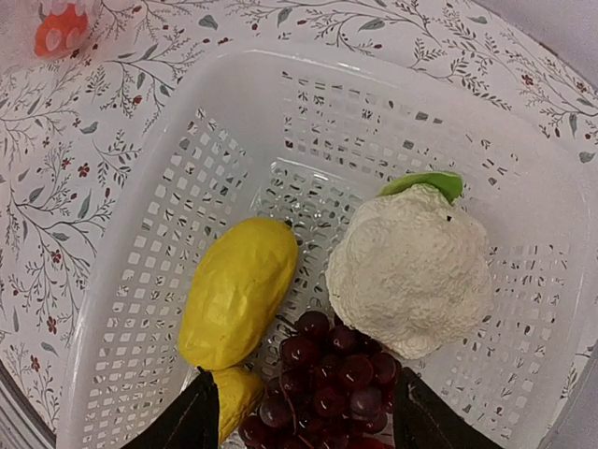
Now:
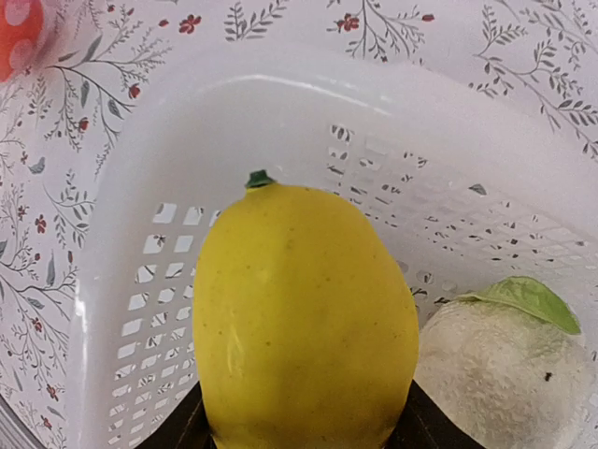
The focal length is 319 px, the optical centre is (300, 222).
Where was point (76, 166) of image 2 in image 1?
[126, 127]
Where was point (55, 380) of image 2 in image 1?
[59, 310]
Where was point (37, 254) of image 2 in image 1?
[74, 194]
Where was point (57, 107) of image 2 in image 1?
[114, 88]
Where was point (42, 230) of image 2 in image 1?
[84, 174]
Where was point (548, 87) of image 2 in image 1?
[460, 85]
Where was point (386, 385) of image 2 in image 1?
moved
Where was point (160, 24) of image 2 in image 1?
[203, 41]
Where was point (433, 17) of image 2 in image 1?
[381, 46]
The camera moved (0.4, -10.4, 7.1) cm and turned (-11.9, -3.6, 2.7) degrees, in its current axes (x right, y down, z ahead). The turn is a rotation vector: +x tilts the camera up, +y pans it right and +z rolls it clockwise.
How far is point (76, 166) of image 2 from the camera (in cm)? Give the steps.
In image 1: (126, 127)
Lens distortion: too large to triangulate
Estimated depth ≈ 19.8 cm
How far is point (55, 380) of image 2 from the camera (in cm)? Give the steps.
In image 1: (59, 310)
Lens distortion: too large to triangulate
Estimated depth ≈ 21.4 cm
